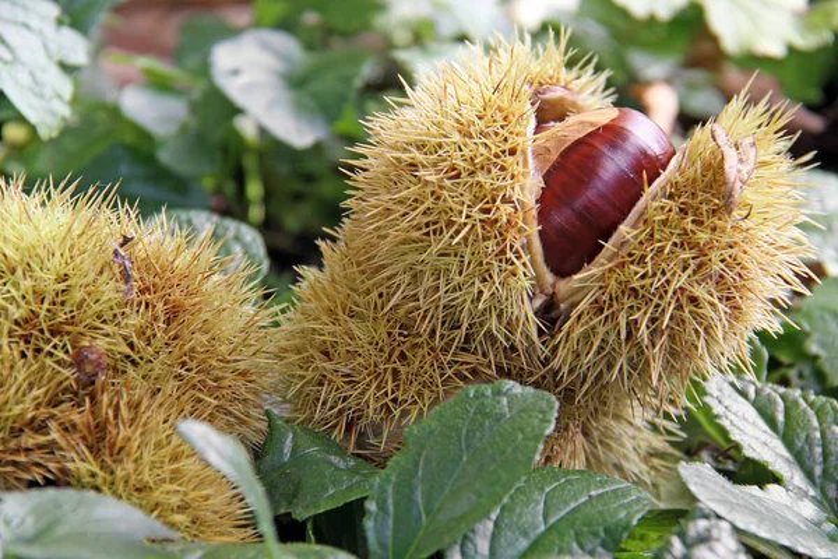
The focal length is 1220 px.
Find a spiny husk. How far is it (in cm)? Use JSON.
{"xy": [493, 285], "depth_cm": 18.6}
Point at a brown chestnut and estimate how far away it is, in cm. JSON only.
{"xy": [594, 180], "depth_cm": 19.0}
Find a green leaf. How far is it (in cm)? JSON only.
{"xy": [784, 435], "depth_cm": 20.6}
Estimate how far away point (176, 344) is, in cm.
18.6
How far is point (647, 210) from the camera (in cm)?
18.7
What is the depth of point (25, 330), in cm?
17.2
